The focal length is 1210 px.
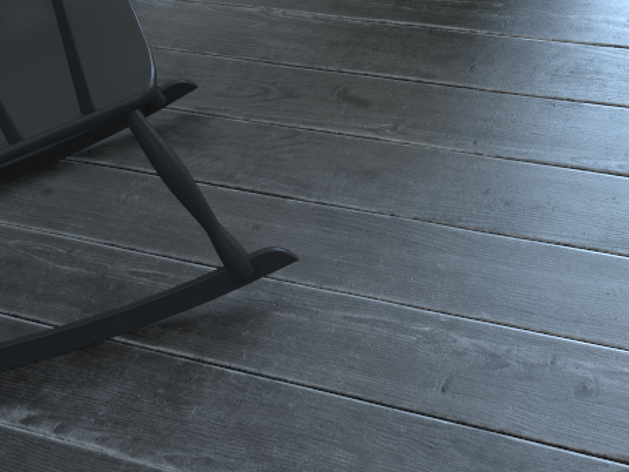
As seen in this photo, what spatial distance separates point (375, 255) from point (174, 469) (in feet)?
1.44

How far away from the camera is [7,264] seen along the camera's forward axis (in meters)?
1.92

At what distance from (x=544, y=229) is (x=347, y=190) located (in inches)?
12.7

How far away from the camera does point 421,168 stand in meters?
1.95

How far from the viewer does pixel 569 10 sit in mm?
2233

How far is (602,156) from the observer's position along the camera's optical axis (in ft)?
6.25

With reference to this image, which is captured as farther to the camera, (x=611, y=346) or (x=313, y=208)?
(x=313, y=208)

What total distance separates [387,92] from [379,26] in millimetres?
222

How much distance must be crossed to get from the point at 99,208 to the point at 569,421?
2.78 feet

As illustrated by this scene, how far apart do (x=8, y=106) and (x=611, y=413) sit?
0.86m

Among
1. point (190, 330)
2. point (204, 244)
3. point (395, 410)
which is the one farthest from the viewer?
point (204, 244)

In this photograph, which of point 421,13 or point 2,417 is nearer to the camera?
point 2,417

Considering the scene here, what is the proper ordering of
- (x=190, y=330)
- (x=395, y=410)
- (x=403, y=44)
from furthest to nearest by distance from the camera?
(x=403, y=44) → (x=190, y=330) → (x=395, y=410)

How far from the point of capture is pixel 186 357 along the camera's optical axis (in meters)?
1.72

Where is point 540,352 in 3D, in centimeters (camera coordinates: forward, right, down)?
(163, 30, 15)

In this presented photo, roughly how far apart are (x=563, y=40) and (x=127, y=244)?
2.83 feet

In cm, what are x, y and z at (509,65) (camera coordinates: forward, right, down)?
(213, 35, -30)

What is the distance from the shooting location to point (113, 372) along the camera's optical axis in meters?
1.72

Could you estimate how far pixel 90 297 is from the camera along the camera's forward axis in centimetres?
183

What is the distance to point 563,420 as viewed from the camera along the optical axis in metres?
1.54

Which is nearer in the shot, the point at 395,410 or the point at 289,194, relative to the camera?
the point at 395,410

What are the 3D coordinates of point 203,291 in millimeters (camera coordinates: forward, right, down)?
(1760, -158, 76)

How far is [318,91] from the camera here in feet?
7.06
